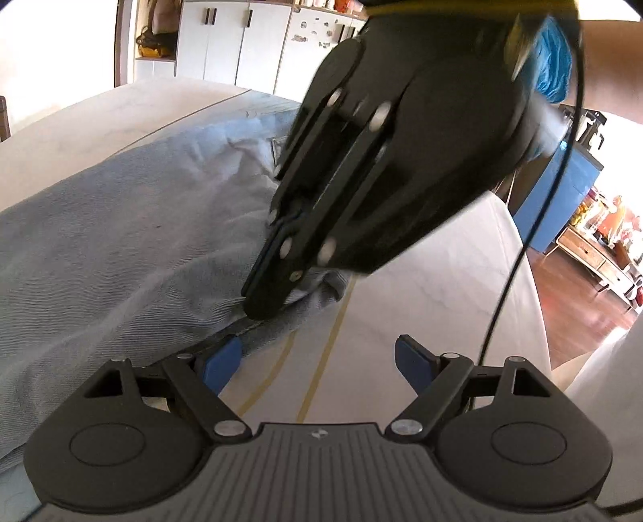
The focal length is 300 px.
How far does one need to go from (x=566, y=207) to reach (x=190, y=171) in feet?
7.12

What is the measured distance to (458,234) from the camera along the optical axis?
283 millimetres

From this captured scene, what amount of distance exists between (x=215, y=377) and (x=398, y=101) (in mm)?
114

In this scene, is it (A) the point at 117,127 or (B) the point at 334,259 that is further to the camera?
(A) the point at 117,127

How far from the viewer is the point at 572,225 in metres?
1.77

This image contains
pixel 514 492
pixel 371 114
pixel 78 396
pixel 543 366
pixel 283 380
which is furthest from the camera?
pixel 543 366

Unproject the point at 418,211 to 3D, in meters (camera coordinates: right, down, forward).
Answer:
(0.027, -0.016, 0.080)

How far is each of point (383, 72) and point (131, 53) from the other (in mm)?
2928

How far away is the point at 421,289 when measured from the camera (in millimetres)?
215

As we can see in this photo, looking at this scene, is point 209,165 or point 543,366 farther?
point 209,165

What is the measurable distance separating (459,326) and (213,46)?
2390 millimetres

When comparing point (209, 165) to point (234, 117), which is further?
point (234, 117)

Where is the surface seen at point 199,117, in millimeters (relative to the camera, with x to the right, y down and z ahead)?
(-149, -184, 313)

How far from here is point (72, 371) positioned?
100 mm

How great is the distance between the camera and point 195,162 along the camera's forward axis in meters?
0.24

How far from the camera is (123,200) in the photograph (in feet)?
0.62

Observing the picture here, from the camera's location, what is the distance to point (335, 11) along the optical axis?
4.690ft

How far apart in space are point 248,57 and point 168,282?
222.3 centimetres

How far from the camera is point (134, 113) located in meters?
0.30

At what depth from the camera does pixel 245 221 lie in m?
0.20

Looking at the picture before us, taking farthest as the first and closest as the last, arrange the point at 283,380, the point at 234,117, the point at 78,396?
1. the point at 234,117
2. the point at 283,380
3. the point at 78,396

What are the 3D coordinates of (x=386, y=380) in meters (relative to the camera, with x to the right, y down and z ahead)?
(0.036, 0.062, 0.158)

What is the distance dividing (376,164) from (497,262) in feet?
0.79
